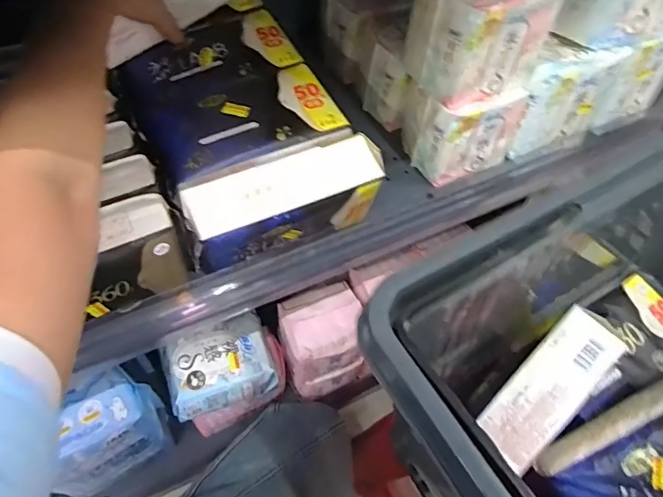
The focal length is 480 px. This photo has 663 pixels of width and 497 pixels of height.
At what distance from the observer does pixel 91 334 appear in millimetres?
413

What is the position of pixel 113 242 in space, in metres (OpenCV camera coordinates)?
(-0.168, -0.004, 0.364)

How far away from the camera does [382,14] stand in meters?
0.554

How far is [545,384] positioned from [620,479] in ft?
0.314

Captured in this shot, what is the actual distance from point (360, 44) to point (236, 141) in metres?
0.240

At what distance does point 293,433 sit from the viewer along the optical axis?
0.652 m

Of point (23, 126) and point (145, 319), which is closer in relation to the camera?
point (23, 126)

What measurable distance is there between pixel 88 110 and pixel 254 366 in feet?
1.216

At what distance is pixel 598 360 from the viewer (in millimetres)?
361

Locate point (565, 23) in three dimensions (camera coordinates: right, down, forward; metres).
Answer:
(0.238, -0.231, 0.507)

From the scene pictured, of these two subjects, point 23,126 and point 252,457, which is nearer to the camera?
point 23,126

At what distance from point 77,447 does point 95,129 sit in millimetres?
357

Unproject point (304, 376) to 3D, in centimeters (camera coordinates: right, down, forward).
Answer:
(-3.7, 17.4, 65.7)

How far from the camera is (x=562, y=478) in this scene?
0.384 m

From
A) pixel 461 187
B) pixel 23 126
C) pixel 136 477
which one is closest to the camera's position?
pixel 23 126

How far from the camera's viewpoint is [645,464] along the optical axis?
1.215 feet

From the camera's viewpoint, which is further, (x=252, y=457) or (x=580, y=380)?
(x=252, y=457)

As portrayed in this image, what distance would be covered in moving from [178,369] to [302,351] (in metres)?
0.151

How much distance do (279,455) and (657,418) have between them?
0.405 m

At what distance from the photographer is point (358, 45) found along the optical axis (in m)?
0.579

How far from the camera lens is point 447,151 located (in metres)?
0.509

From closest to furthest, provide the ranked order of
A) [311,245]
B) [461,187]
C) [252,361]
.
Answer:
[311,245] → [461,187] → [252,361]

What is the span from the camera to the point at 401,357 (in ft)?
0.777
